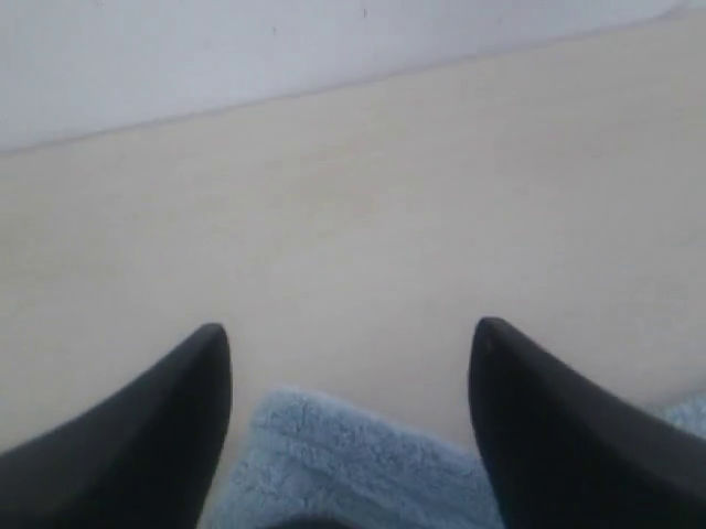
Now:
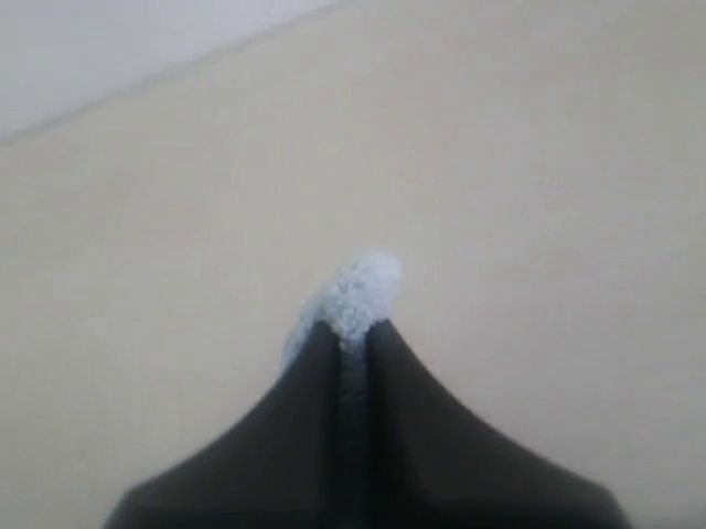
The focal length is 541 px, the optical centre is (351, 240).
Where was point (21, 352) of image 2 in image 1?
out of view
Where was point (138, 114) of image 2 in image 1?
[31, 164]
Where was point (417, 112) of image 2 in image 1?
[334, 181]
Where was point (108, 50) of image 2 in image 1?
[15, 96]
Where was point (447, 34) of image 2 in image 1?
[353, 124]
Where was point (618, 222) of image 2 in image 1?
[504, 267]
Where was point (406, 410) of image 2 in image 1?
on the gripper
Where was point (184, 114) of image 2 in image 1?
[90, 167]
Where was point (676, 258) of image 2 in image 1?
[548, 292]
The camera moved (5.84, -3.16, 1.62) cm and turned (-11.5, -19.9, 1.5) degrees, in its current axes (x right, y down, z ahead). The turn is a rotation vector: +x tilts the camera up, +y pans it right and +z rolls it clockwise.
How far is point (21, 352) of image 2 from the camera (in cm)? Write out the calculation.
Match in image 1: out of view, so can't triangulate
Depth by eye ~ 27.7 cm
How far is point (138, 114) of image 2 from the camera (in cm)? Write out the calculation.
Match in image 1: (31, 164)
Lens distortion: small
Without the rotation = (31, 164) rotated by (11.5, 19.9, -1.5) degrees = (238, 71)
Shift in x = 238 - 138 = 100 px
Pixels from centre = 238 - 351 = -113 px
Depth = (focal length * move right - pixels from centre * move ahead) / shift = (541 * 5.84 - (-113) * 1.62) / 100 = (3159.44 - (-183.06)) / 100 = 3342.5 / 100 = 33.4 cm
